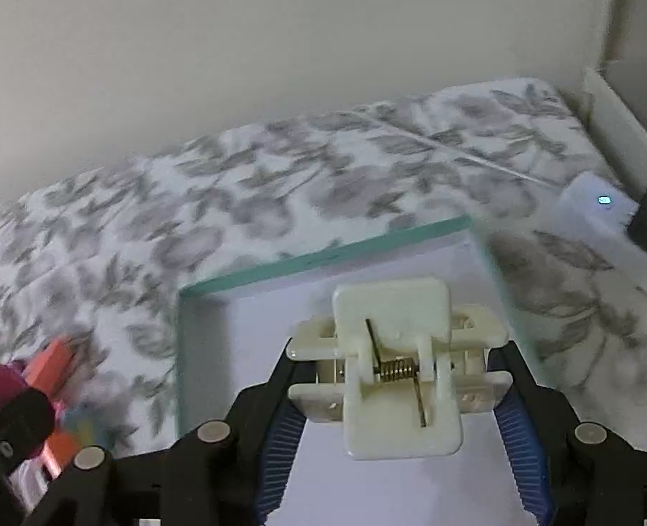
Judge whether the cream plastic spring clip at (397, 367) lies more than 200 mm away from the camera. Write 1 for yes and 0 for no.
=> 0
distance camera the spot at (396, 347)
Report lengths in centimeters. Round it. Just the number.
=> 9
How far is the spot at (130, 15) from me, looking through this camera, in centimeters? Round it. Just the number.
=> 37
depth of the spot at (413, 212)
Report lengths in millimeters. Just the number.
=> 351
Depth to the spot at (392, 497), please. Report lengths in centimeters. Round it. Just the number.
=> 23
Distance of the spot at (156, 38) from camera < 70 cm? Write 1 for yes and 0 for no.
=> 1
